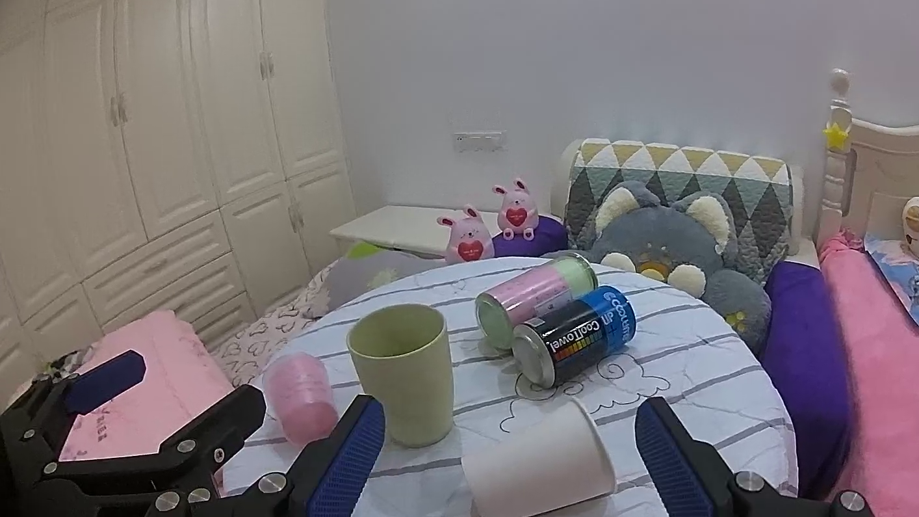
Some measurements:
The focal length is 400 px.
1. Counting sideways only, which of the pink cup @ (299, 399) or the white paper cup @ (537, 463) sits farther from the right side of the frame?
the pink cup
2. Pulling a string tight with the pink cup @ (299, 399) as the anchor and the white paper cup @ (537, 463) as the far end, which way does it stretch in the image, left or right?
right
3. To drag a selection box from the center of the white paper cup @ (537, 463) to the center of the green cup @ (402, 372) in top-origin pixel coordinates, would the y displacement be negative or positive?
negative
